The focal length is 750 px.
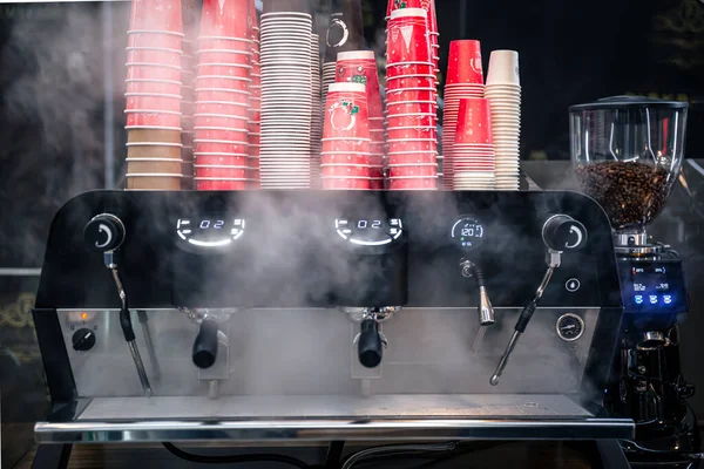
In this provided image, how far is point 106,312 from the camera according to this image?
1.02m

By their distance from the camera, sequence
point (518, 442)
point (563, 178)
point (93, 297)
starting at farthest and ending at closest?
point (563, 178)
point (518, 442)
point (93, 297)

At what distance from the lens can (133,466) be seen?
122 cm

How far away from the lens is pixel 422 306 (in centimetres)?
104

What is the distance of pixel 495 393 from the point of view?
1.07 m

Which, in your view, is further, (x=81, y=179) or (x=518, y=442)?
(x=81, y=179)

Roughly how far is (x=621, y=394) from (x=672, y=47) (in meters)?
0.80

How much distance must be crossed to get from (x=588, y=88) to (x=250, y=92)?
0.83m

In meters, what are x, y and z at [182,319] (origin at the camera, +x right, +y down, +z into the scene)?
(-0.24, 0.12, 1.05)

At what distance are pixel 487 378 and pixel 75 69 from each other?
3.66 ft

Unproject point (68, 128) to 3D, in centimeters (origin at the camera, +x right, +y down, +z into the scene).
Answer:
(-62, -23, 164)

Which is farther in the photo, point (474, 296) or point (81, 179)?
point (81, 179)

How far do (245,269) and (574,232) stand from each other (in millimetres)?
431

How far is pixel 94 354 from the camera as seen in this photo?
104 centimetres

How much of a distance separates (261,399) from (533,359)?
0.39 meters

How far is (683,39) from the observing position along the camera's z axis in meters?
1.58

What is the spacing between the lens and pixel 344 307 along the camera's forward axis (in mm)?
987

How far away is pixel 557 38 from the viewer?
159cm

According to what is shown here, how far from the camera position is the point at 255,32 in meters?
1.08

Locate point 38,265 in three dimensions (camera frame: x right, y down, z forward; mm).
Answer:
(-696, 69, 1666)

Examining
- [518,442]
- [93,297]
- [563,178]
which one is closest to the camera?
[93,297]

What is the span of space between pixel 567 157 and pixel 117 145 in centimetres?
96
